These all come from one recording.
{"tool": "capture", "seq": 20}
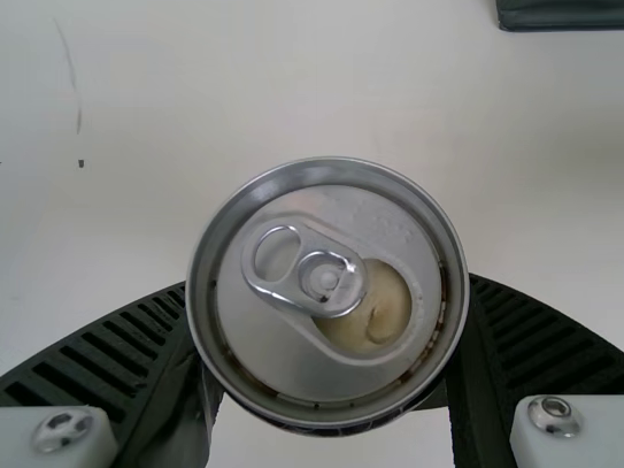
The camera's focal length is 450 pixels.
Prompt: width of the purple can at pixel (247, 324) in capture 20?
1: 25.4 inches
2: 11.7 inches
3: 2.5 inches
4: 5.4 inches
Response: 3

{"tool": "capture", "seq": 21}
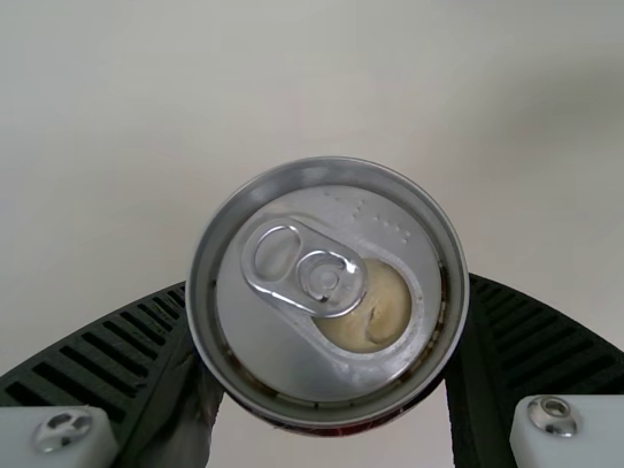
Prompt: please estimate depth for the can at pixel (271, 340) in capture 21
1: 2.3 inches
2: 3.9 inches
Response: 2

